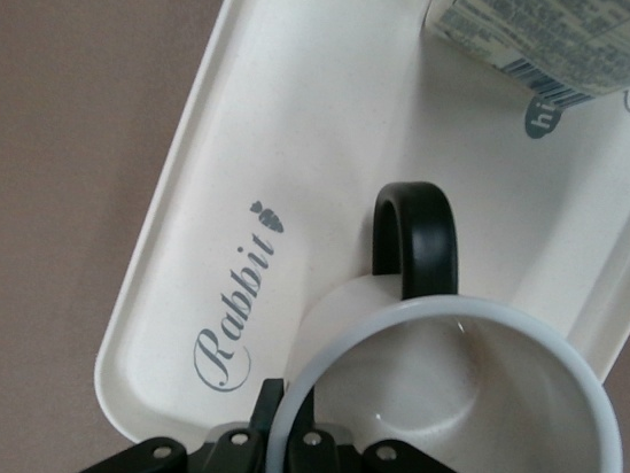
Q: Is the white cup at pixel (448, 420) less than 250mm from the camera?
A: yes
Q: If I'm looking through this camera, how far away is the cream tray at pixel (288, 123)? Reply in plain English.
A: In camera coordinates, the cream tray at pixel (288, 123) has a depth of 185mm.
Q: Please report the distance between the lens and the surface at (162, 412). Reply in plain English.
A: From where the picture was taken, the surface at (162, 412) is about 197mm away.
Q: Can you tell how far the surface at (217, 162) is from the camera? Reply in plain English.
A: The depth of the surface at (217, 162) is 184mm.
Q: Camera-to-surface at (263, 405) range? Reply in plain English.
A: The image puts the surface at (263, 405) at a depth of 138mm.
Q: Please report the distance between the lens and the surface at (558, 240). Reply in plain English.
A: The range from the camera to the surface at (558, 240) is 206mm.
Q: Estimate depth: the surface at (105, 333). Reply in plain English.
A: The range from the camera to the surface at (105, 333) is 193mm.
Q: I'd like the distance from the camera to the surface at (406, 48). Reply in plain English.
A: The scene depth at the surface at (406, 48) is 186mm.
